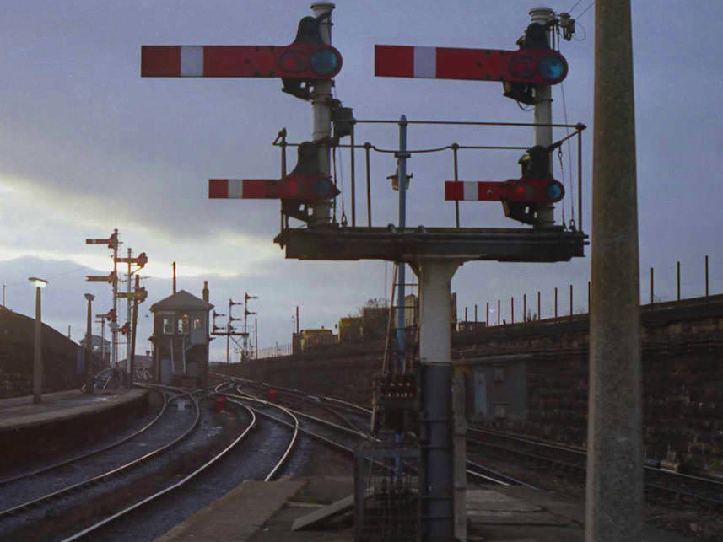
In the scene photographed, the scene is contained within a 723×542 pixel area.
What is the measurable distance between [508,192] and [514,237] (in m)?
0.50

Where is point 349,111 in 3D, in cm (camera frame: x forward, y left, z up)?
(976, 13, 170)

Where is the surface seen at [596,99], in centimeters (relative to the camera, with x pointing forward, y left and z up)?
(468, -119, 87)

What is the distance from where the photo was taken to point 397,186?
1101cm

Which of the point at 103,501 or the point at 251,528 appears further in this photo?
the point at 103,501

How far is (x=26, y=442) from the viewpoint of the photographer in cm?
2095

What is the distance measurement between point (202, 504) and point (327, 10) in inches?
338

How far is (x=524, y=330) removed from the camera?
26.8 m

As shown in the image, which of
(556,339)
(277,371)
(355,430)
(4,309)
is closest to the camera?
(556,339)

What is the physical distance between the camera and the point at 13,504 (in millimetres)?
13839

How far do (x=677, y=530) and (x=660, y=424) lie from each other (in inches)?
295

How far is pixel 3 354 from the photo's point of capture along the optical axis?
39.4 meters

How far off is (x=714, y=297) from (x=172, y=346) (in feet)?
207

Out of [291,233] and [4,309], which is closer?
[291,233]

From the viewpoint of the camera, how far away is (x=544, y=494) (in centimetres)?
1424

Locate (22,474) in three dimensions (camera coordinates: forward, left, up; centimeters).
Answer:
(1798, 689, -413)

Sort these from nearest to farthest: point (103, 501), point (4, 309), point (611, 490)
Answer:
point (611, 490) → point (103, 501) → point (4, 309)

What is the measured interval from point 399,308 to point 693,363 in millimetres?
9201

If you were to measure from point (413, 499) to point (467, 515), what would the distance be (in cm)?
264

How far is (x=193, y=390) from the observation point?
57.9 metres

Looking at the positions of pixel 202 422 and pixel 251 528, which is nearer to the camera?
pixel 251 528

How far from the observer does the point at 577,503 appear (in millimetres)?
13282

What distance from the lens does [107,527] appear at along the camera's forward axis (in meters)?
11.8
